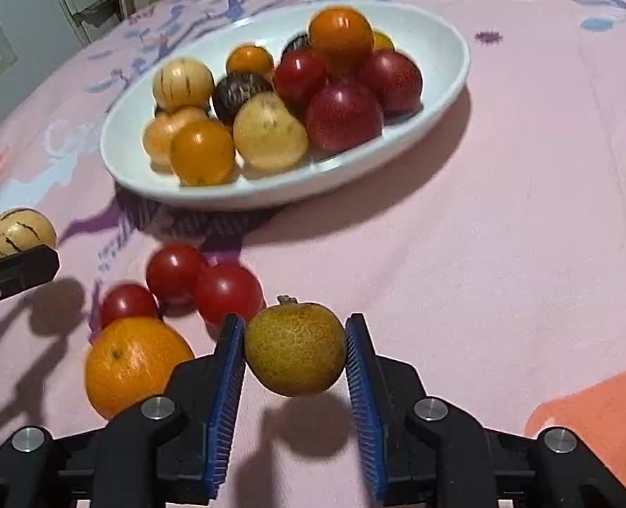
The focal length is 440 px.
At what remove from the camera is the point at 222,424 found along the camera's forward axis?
0.08 meters

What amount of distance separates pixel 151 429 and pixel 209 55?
1.161 feet

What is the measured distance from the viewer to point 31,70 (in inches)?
46.80

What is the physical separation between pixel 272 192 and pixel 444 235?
82mm

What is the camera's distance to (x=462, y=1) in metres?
0.38

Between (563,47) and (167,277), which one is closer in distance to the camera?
(167,277)

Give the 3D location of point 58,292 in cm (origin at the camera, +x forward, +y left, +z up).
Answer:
(23.3, 15.4, -2.6)

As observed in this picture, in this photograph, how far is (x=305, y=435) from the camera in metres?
0.15

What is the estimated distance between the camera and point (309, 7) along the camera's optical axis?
1.150 ft

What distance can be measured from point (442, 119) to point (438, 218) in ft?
0.28

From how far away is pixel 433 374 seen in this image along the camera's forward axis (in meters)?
0.15

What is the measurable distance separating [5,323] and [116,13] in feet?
5.58

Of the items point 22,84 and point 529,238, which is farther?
point 22,84

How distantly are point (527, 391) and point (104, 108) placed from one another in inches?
17.22

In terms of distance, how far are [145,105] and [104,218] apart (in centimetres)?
10.6

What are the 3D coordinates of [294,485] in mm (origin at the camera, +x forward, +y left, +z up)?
(139, 6, -82)

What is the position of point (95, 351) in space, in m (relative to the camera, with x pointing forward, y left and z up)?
(0.152, 0.084, -0.039)

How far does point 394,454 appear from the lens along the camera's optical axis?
2.79 inches

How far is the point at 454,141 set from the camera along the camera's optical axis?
0.24m

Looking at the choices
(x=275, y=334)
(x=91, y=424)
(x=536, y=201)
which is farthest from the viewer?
(x=536, y=201)

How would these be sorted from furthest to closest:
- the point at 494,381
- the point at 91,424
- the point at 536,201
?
the point at 536,201, the point at 91,424, the point at 494,381

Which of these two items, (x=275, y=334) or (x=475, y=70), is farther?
(x=475, y=70)

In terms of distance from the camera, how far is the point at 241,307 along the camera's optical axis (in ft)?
0.58
